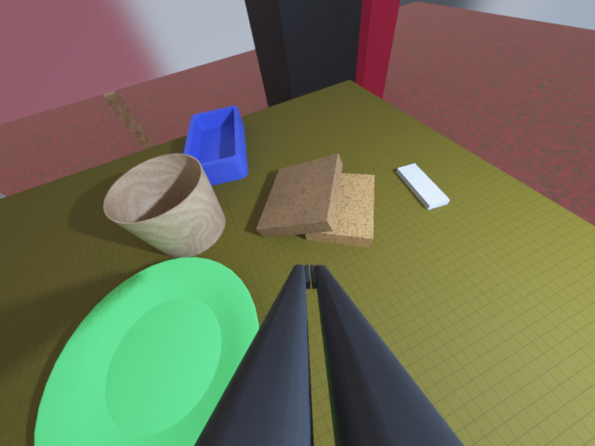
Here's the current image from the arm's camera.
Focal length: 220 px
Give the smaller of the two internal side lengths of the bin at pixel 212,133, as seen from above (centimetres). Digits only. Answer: 8.9
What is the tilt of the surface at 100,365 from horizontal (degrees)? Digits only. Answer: 20
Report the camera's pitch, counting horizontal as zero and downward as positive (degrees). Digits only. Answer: 53
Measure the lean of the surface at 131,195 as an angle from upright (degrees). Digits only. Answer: 4
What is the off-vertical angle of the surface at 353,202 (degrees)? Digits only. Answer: 90
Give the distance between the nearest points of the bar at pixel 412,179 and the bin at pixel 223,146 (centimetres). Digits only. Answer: 26.6
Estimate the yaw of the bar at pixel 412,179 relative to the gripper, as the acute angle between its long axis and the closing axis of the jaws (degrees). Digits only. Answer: 75
